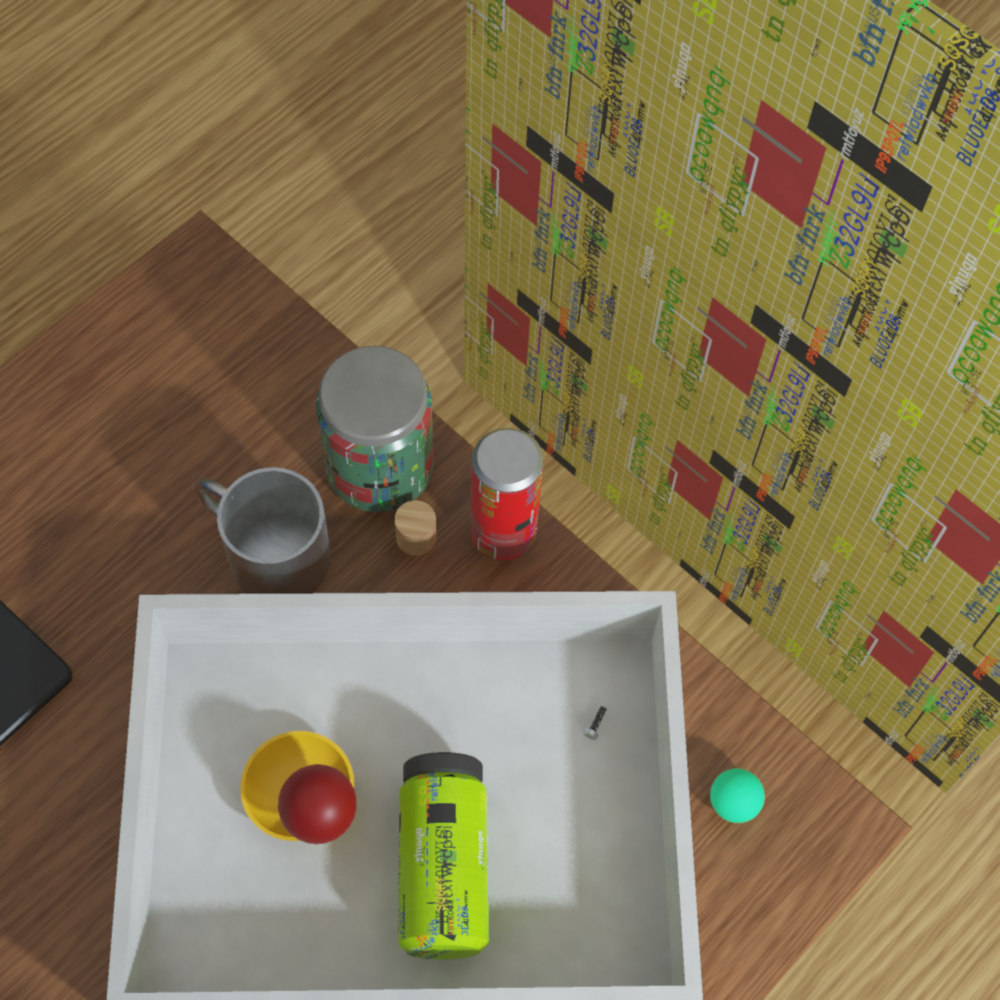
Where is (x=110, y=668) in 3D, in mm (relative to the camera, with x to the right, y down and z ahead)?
(-302, 131, 1327)

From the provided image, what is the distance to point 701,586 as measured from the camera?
7.181 ft

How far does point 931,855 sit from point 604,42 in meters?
1.067

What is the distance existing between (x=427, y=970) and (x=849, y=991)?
90.0 centimetres

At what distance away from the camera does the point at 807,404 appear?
1694 mm

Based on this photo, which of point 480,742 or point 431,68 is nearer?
point 480,742

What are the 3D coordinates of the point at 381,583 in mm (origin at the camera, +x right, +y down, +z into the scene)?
(-94, 66, 1363)

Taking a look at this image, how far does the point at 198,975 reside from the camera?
1.225 meters

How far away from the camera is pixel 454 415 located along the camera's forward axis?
7.509 ft

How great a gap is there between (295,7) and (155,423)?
4.432 ft

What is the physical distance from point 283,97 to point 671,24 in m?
1.187

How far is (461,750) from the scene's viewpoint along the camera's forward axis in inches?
51.25

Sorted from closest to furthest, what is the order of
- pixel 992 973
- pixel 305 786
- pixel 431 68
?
pixel 305 786 < pixel 992 973 < pixel 431 68

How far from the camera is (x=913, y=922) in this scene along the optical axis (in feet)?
6.589

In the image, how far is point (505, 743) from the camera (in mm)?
1305

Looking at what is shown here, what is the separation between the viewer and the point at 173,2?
8.486 feet

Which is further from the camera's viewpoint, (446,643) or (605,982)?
(446,643)
